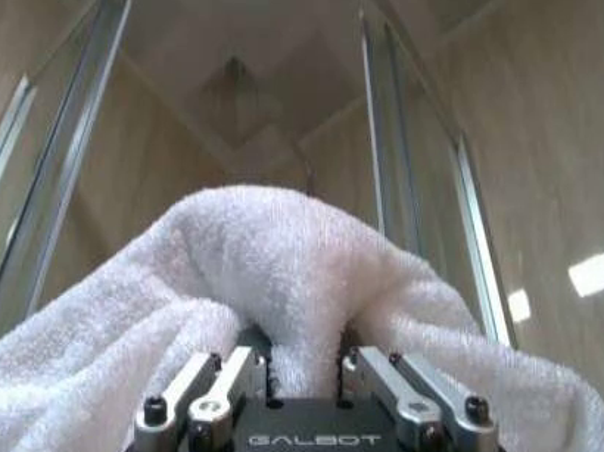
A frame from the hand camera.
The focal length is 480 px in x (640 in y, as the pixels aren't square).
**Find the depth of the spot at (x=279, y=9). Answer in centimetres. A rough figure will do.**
136

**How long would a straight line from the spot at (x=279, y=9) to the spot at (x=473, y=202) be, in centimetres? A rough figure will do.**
67

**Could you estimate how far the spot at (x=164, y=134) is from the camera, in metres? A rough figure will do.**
1.58

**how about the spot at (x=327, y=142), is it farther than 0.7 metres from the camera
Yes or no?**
Yes.

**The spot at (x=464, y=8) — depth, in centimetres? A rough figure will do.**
139

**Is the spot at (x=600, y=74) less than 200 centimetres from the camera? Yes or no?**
Yes.

